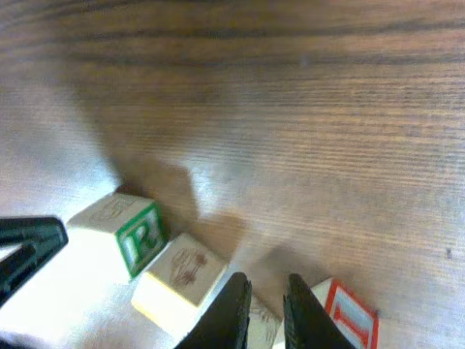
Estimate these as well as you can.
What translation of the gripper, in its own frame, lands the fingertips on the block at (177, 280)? 4.1 cm left, 3.6 cm down, 4.1 cm forward
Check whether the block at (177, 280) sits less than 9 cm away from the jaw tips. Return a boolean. True
